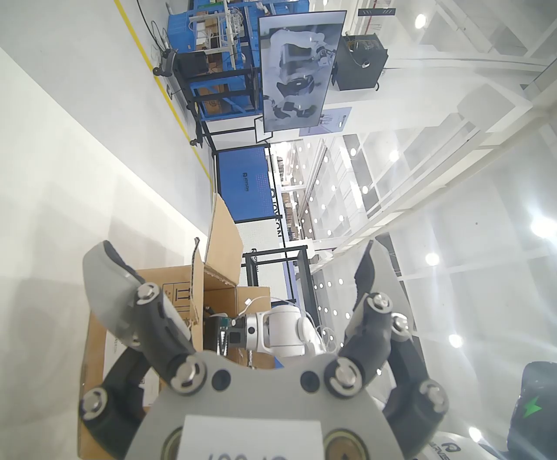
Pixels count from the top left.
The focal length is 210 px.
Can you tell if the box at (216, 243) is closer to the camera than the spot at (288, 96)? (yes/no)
yes
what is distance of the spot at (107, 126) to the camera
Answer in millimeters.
1232 millimeters
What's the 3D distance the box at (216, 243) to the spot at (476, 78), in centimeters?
488.4 centimeters
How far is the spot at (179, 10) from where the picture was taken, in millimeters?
2563 millimeters
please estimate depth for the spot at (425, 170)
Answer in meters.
4.119 meters
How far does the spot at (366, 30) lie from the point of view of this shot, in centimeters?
295.4 centimeters
